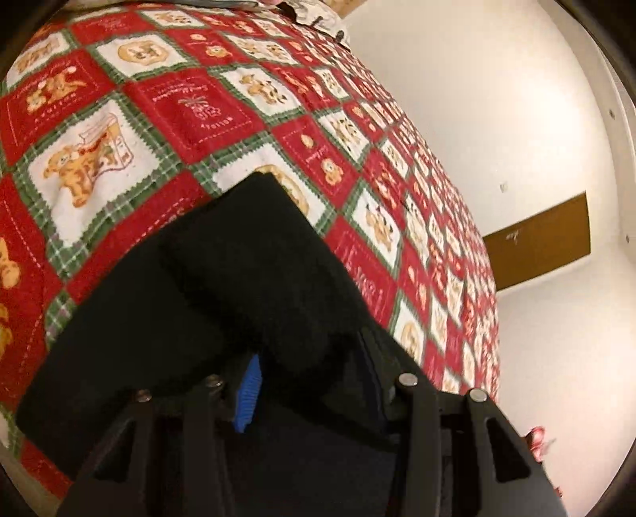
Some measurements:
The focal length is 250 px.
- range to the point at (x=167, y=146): 11 cm
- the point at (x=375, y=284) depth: 21 cm
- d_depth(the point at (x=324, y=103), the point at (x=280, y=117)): 10 cm
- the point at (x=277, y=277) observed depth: 12 cm
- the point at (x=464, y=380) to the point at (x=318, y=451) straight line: 38 cm
